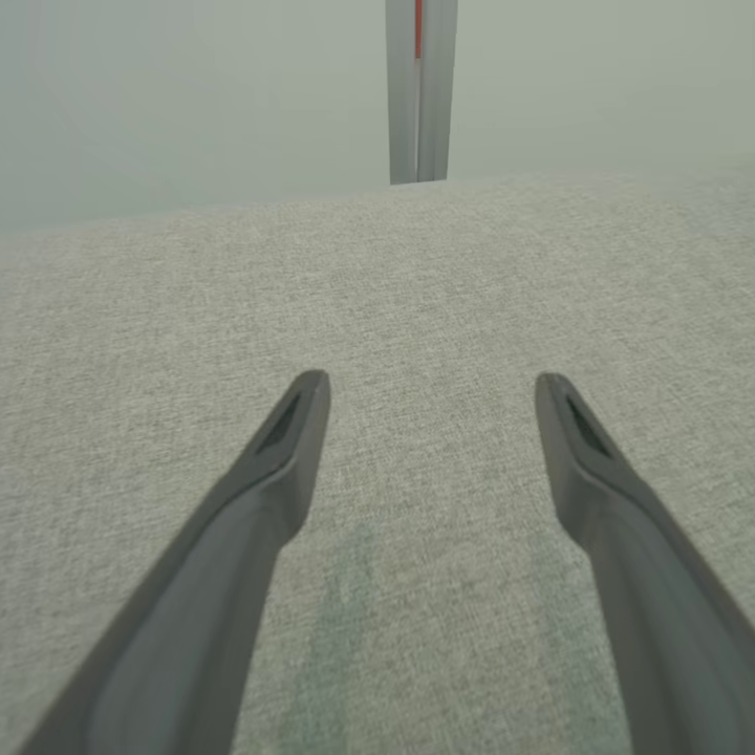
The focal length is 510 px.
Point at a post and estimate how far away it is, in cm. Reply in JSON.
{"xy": [431, 94], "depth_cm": 58.5}
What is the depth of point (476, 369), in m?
0.181
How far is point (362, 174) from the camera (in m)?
0.618
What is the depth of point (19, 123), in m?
0.485
